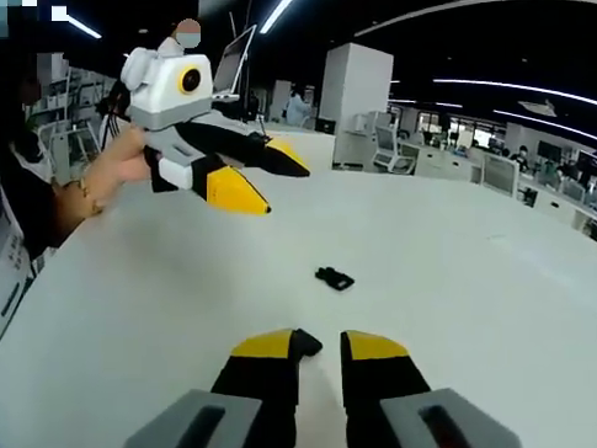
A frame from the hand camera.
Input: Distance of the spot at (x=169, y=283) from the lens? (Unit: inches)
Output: The camera is 7.4 inches from the spot at (x=169, y=283).
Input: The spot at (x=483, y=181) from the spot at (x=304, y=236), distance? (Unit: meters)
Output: It comes to 2.427 meters.
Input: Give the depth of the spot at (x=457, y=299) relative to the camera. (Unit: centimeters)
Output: It's about 20.0 centimeters away.
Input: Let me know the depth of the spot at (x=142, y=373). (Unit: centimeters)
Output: About 10.9 centimeters from the camera.
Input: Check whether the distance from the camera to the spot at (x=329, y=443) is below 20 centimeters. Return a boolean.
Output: True
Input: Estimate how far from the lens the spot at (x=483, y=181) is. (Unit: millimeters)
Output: 1965 millimeters.
